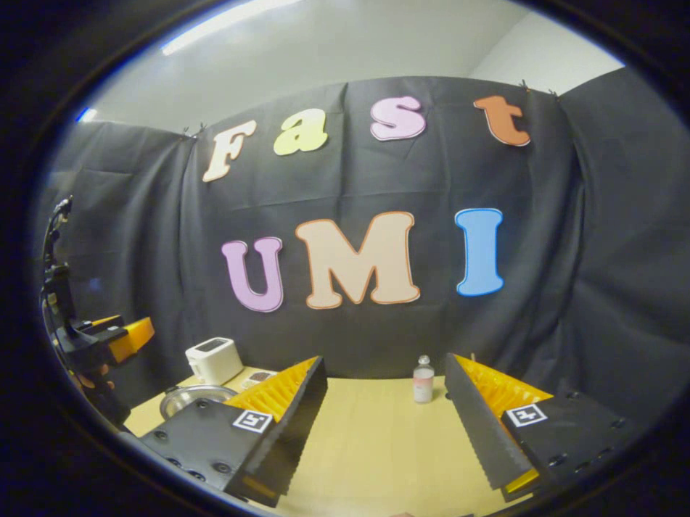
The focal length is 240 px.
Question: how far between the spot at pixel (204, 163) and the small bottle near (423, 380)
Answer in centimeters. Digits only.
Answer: 132

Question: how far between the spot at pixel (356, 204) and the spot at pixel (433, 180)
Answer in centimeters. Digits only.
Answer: 26

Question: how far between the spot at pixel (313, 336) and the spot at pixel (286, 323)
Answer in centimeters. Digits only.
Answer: 11

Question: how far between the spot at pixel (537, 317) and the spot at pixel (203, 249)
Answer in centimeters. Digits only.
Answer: 136

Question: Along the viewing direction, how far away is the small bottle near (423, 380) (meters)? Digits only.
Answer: 0.54

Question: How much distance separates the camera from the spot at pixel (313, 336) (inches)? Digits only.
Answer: 30

